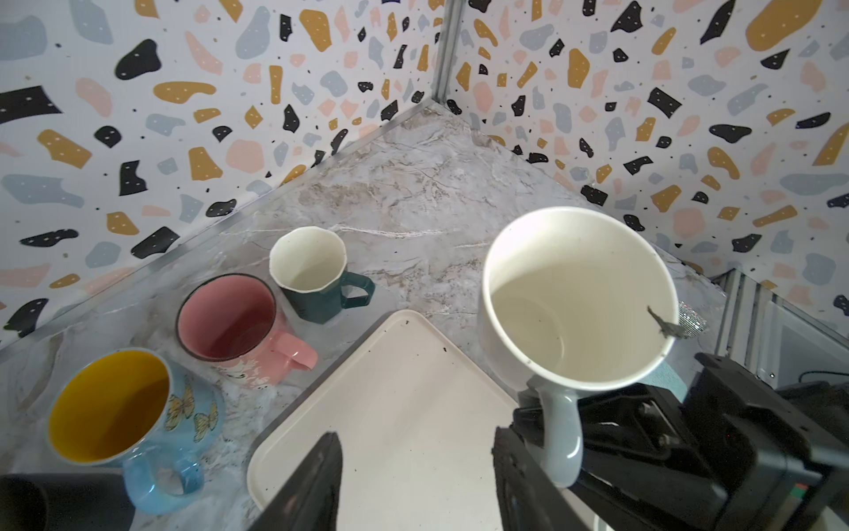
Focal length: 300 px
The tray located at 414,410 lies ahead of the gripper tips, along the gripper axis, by 20.6 centimeters.
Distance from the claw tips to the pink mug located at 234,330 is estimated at 34.0 centimeters.
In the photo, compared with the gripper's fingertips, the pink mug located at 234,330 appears higher.
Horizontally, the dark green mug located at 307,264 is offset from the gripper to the left.
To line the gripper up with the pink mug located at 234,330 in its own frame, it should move 21.6 centimeters left and 12.2 centimeters down.
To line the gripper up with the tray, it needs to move 0.3 centimeters left.
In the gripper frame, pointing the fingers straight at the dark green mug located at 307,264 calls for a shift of 13.6 centimeters left and 6.6 centimeters down.
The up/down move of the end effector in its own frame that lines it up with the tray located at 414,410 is 22.0 centimeters down.
